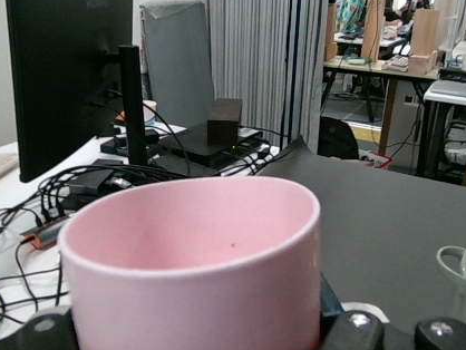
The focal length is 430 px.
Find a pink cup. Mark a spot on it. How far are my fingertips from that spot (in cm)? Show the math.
Where the fingertips would meet: at (215, 295), depth ≈ 16.4 cm
Pink cup: at (192, 273), depth ≈ 8.5 cm
Forward = object depth - fingertip depth = 8.5 - 16.4 = -7.9 cm
Right of the fingertips ≈ 0.1 cm
Down from the fingertips ≈ -3.5 cm
Distance = sqrt(forward^2 + right^2 + down^2) = sqrt((-7.9)^2 + 0.1^2 + (-3.5)^2) = 8.6 cm
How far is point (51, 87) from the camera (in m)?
0.717
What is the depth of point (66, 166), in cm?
110.5
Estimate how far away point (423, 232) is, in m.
0.843
